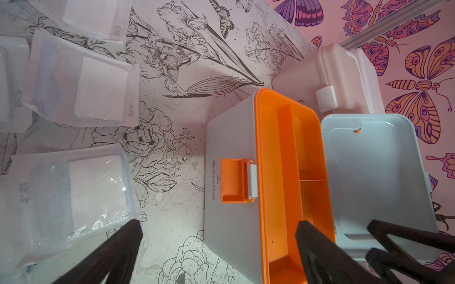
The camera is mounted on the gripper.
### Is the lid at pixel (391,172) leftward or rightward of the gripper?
right

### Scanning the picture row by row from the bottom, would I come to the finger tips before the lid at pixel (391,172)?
yes

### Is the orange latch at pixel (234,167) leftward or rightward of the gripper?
right

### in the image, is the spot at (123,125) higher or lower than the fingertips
higher

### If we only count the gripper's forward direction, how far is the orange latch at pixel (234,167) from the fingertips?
~3.3 inches

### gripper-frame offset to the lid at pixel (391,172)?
right: 11.9 inches, down: 3.4 inches, forward: 6.4 inches

